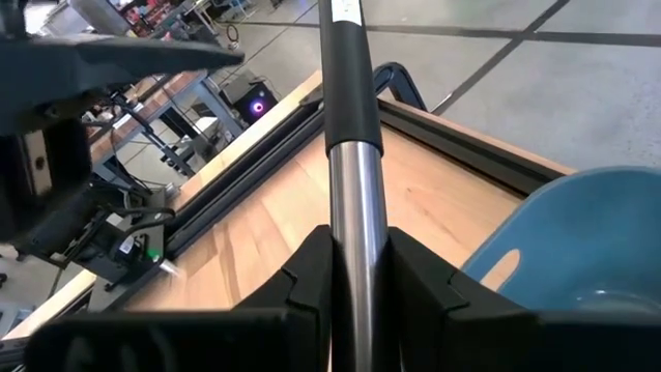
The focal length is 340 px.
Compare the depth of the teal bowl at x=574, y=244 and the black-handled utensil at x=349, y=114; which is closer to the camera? The black-handled utensil
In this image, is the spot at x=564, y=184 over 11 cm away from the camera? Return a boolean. True
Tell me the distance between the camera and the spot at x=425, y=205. 27.6 cm
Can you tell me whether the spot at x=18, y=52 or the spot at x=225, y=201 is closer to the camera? The spot at x=18, y=52
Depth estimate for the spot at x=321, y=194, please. 36.0 cm
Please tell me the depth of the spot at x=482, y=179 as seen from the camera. 26.2 cm
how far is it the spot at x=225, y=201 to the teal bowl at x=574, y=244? 37.9 cm
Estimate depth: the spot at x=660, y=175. 12.6 cm
